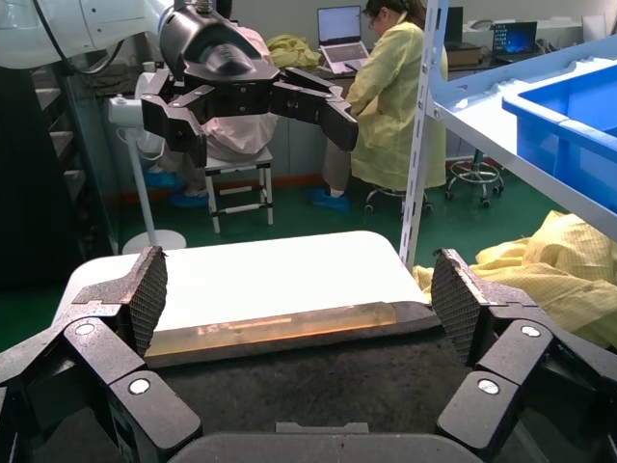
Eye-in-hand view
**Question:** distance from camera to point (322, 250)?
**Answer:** 771 mm or so.

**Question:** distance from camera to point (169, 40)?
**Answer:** 368 mm or so.

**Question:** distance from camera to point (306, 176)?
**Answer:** 2761 mm or so.

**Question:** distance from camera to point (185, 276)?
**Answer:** 685 mm or so.

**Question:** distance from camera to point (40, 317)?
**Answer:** 1812 mm or so.

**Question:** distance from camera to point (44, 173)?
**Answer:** 1650 mm or so.

